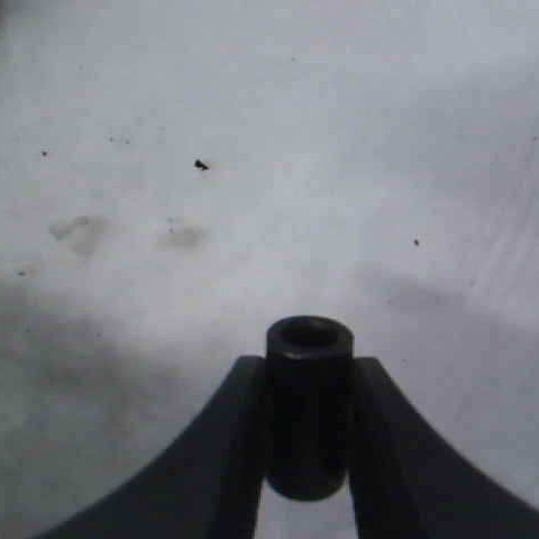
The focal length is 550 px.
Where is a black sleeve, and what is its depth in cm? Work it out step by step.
Position in the image: (307, 422)
Edge pixels: (309, 316), (309, 500)
Apparent size = 500 - 316 = 184 px
Real size ~ 3.6 cm
Depth = focal length * real size / apparent size = 550 * 3.6 / 184 = 10.8 cm
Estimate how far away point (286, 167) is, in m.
0.168
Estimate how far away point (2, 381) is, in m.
0.183
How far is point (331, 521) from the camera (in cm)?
17.6
